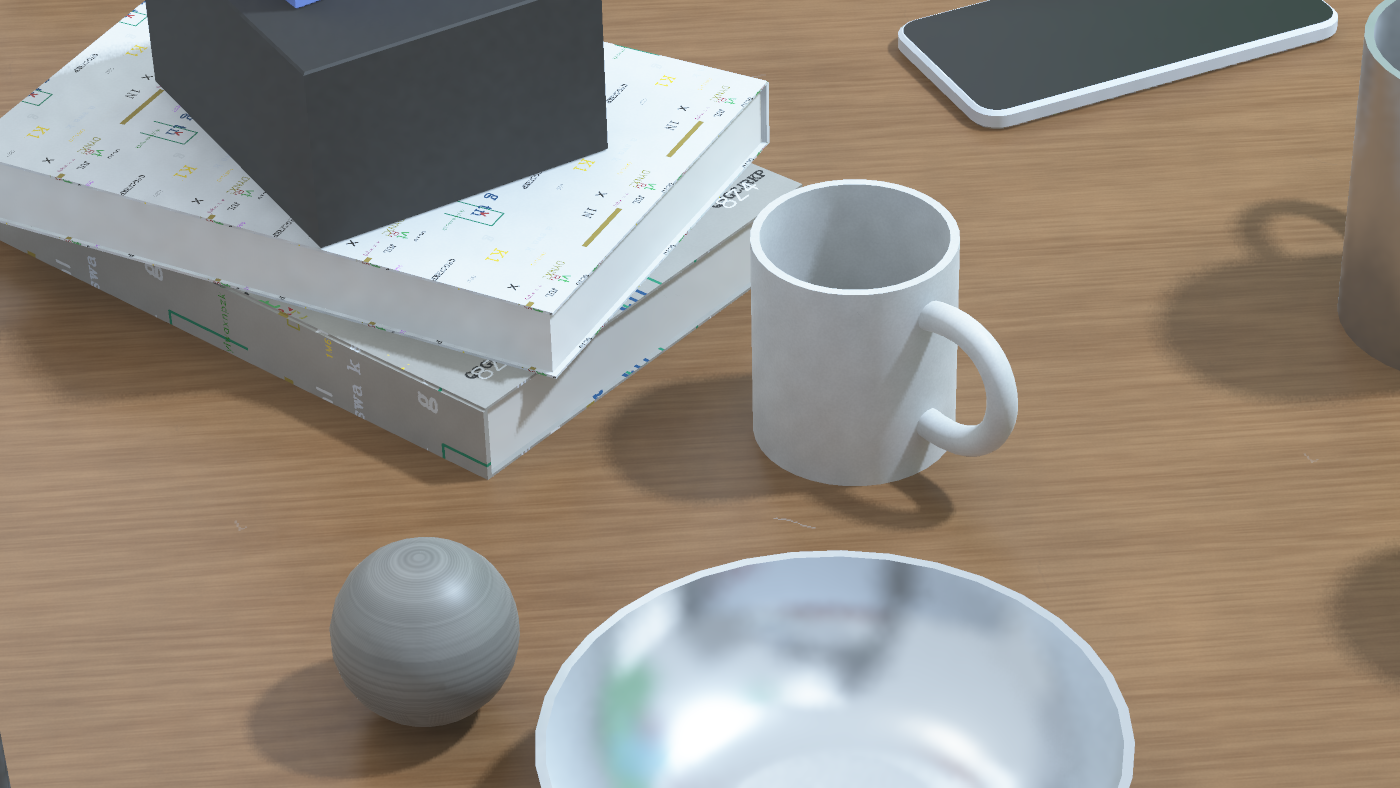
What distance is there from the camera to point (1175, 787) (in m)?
1.061

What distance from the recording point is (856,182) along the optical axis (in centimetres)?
119.0

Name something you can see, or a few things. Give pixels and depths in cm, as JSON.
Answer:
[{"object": "ball", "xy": [424, 631], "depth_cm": 105.4}, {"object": "mug", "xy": [868, 348], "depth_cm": 114.9}]

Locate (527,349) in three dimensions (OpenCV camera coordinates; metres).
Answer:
(-0.056, -0.014, 1.185)

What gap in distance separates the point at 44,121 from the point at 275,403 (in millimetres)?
138

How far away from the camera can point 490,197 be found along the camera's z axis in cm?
122.5

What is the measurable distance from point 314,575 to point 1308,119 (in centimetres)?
43.6

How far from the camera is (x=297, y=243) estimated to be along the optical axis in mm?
1205

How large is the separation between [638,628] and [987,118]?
0.354 meters

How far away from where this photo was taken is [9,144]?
1.259 metres

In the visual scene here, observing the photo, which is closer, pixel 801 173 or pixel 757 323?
pixel 757 323

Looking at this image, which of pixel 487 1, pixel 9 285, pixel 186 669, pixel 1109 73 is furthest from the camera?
pixel 1109 73

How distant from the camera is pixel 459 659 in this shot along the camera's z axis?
1.057 metres

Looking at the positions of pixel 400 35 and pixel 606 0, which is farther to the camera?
pixel 606 0

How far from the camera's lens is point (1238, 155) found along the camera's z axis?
1338 millimetres

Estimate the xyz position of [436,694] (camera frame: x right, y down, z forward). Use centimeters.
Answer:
(-7.7, 8.8, 106.0)

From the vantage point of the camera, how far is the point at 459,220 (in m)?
1.214

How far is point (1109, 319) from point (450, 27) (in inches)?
9.89
